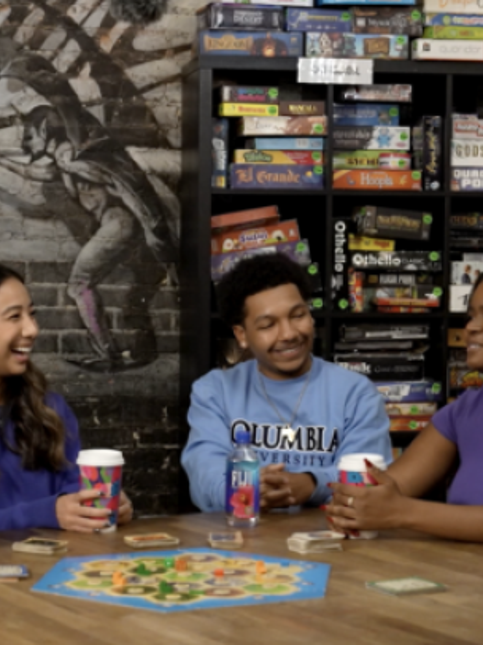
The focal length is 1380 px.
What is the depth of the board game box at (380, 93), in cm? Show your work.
Edges: (339, 93), (412, 93)
Real size: about 26.9 cm
Size in the image = 412 - 339 = 73 px
Depth = focal length * real size / size in the image = 1380 * 26.9 / 73 = 508.5 cm
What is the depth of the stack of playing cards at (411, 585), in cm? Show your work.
Edges: (367, 583), (446, 588)
Real size: about 14.5 cm
Size in the image = sqrt((446 - 367)^2 + (588 - 583)^2) = 79 px
Depth = focal length * real size / size in the image = 1380 * 14.5 / 79 = 253.3 cm
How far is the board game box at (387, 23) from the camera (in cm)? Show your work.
Edges: (353, 19), (423, 22)
Real size: about 25.7 cm
Size in the image = sqrt((423 - 353)^2 + (22 - 19)^2) = 70 px
Depth = focal length * real size / size in the image = 1380 * 25.7 / 70 = 506.7 cm
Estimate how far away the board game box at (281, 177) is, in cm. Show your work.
Edges: (229, 175), (323, 175)
Real size: about 34.1 cm
Size in the image = 323 - 229 = 94 px
Depth = focal length * real size / size in the image = 1380 * 34.1 / 94 = 500.6 cm
